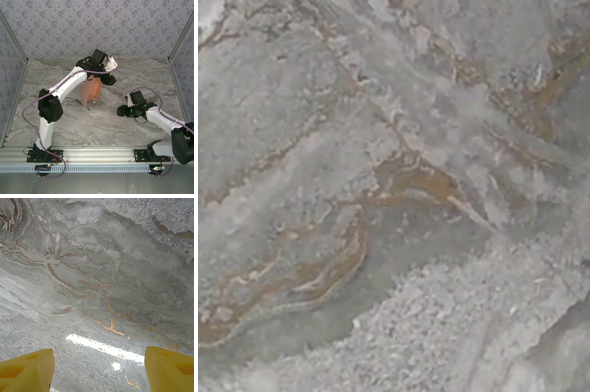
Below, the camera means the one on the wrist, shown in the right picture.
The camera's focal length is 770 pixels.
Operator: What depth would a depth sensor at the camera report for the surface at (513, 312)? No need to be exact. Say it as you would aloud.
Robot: Twenty-nine centimetres
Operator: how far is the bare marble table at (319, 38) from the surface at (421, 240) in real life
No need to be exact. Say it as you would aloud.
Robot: Nine centimetres
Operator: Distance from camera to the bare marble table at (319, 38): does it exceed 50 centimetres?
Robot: No
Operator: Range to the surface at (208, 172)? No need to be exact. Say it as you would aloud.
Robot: Twenty-nine centimetres
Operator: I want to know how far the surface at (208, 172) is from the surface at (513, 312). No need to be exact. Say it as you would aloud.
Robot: Thirteen centimetres
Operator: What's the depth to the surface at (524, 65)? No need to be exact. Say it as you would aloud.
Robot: Thirty-one centimetres
